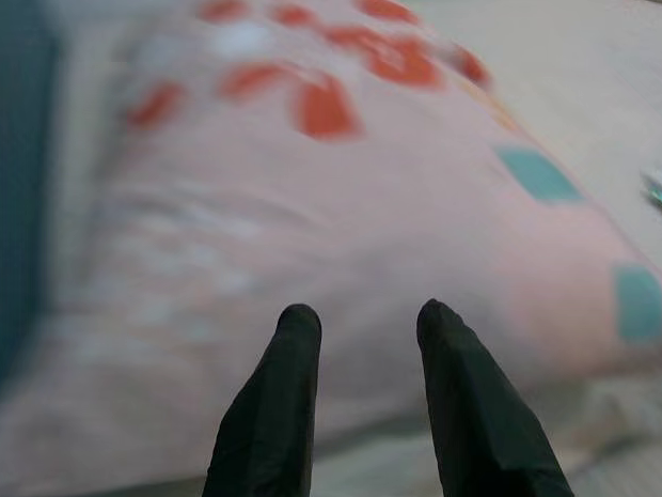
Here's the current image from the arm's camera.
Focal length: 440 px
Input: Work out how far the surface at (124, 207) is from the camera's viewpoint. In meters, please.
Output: 0.242 m
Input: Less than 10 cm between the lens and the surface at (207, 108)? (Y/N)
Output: N
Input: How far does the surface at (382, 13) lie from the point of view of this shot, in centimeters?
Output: 39.4 cm
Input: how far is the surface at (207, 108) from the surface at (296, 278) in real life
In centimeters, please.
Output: 13.2 cm
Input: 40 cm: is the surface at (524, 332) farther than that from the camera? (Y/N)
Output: N
